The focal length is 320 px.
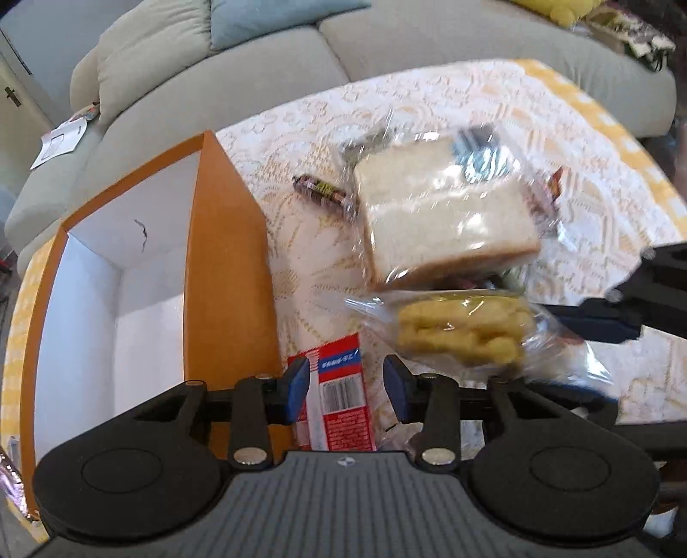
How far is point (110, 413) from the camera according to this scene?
0.245 meters

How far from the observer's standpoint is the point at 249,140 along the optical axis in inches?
16.37

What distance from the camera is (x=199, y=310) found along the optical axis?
0.156m

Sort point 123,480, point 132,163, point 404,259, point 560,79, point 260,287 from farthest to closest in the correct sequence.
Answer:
point 132,163 > point 560,79 > point 260,287 > point 404,259 > point 123,480

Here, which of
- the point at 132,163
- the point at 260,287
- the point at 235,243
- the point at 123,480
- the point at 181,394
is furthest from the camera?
the point at 132,163

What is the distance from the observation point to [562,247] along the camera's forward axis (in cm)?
24.8

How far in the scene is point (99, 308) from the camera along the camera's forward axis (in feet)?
0.922

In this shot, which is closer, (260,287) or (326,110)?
(260,287)

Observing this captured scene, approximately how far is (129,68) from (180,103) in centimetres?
37.5

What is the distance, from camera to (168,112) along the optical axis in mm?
565

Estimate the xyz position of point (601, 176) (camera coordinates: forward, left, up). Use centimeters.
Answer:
(27.0, -30.1, 13.1)

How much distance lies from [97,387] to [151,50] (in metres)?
0.937

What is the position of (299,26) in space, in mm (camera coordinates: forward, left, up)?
(644, 122, 703)

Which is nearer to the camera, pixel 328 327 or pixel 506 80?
pixel 328 327

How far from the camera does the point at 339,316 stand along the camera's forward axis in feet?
0.874

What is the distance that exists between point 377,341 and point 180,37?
98.7cm

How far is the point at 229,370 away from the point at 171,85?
0.851 metres

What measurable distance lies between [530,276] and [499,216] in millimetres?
81

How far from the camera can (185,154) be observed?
247 millimetres

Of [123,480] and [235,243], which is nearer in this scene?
[123,480]

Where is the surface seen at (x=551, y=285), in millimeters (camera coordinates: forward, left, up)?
(236, -178, 2)

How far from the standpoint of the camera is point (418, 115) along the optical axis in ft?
1.199

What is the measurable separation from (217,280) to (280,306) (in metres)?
0.098
